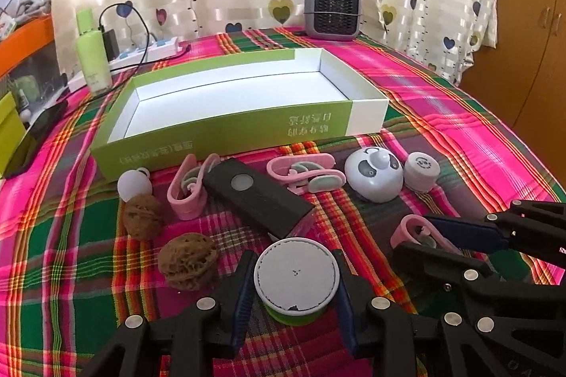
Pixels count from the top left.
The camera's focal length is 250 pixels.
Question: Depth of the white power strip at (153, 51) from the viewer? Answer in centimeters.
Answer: That's 35.0 centimeters.

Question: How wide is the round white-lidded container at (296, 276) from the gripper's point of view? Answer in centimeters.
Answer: 3.4 centimeters, roughly.

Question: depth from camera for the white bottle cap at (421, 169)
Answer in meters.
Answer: Looks like 0.153 meters.

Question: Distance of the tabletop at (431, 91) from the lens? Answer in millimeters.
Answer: It's 292 millimeters away.

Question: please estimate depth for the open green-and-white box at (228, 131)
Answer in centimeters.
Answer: Estimated at 16.4 centimeters.

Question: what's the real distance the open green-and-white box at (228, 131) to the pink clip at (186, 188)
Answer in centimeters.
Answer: ~4.9 centimeters

